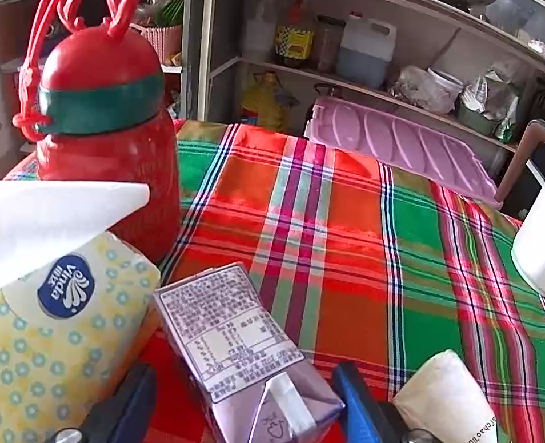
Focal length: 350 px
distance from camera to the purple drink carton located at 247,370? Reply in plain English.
Around 9.6 centimetres.
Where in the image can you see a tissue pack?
7,340
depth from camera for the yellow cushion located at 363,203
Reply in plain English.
I can't spot any yellow cushion.
